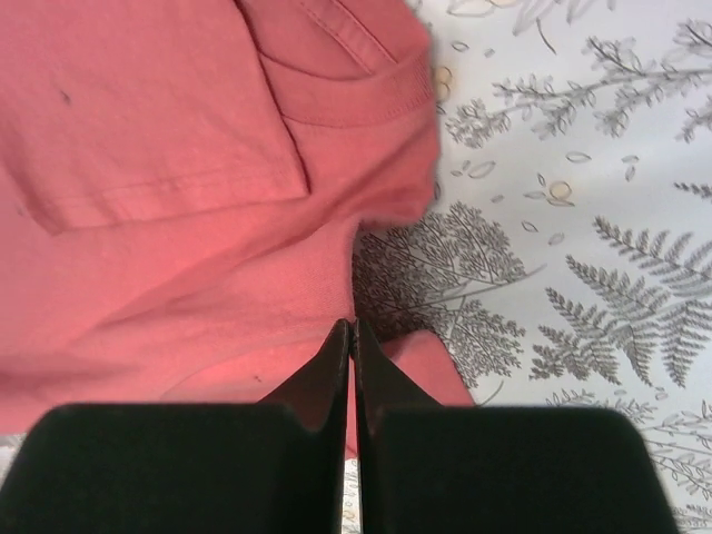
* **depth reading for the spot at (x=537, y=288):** 7.8 inches.
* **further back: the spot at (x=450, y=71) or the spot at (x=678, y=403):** The spot at (x=678, y=403).
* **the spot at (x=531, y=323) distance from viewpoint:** 8.1 inches.
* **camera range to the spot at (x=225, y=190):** 8.7 inches.
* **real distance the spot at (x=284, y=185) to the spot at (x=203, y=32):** 2.9 inches.
